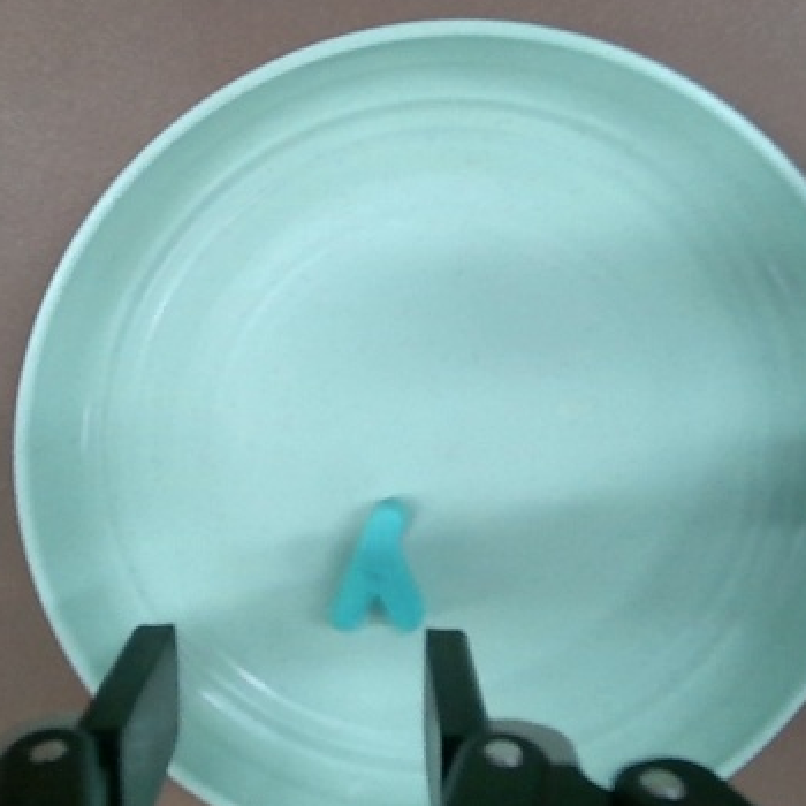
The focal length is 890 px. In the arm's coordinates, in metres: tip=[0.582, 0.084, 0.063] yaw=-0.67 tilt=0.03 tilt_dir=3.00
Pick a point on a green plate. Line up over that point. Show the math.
Green plate: pixel (482, 272)
Going straight down, the gripper lands at: (323, 561)
Offset right in the picture ~ 0.039 m
Offset up in the picture ~ 0.072 m
Picture right, in the arm's axes = (cos(yaw), sin(yaw)) = (cos(-0.67), sin(-0.67)) = (0.784, -0.621)
Picture up, in the arm's axes = (-sin(yaw), cos(yaw)) = (0.621, 0.784)
Move = offset right * picture right + offset up * picture up = 0.039 * (0.784, -0.621) + 0.072 * (0.621, 0.784) = (0.075, 0.032) m
Target = tip + move = (0.582, 0.084) + (0.075, 0.032) = (0.657, 0.116) m
Length of the move = sqrt(0.075**2 + 0.032**2) = 0.082 m
Lined up before the move (within 0.02 m)? 0.082 >= 0.02, so no
